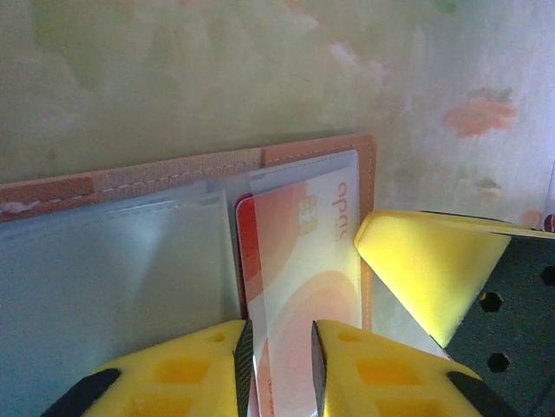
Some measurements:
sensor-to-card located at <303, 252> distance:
109 millimeters.
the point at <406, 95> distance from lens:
153 millimeters.
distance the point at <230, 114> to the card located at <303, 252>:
48 millimeters.
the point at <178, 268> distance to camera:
81 millimeters.
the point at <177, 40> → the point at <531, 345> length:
118 millimeters.
